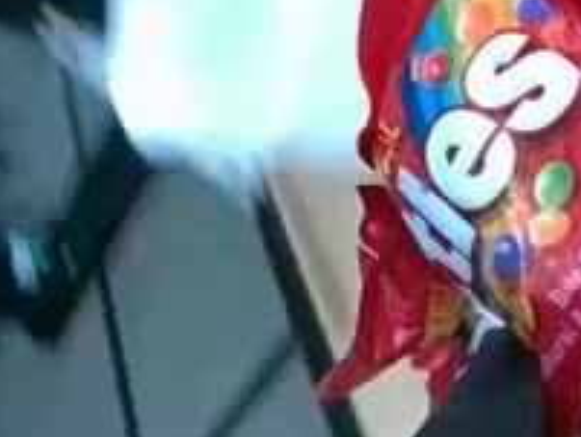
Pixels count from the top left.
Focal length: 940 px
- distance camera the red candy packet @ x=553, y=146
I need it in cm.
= 9.0
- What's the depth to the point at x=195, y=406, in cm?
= 229.3
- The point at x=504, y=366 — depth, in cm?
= 9.2
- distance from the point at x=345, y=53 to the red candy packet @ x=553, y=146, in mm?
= 276
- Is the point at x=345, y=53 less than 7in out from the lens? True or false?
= False.
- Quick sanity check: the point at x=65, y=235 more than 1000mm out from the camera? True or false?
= False.
